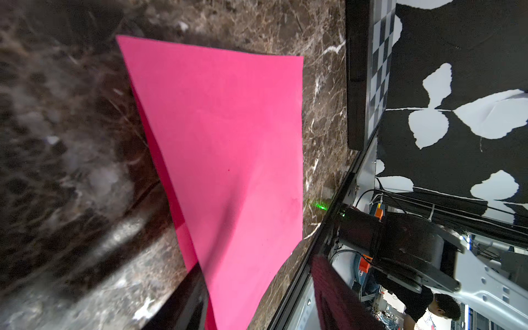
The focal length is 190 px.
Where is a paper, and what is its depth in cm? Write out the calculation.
Position in the image: (220, 101)
Edge pixels: (209, 294), (210, 48)
Span in pixels = √((210 - 209)² + (294 - 48)²) = 246 px
Actual span ≈ 15.1 cm
Depth = focal length × actual span / span in pixels = 190 × 15.1 / 246 = 11.7 cm
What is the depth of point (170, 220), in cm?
10.8
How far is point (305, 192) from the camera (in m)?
0.24
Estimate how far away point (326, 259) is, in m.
0.09
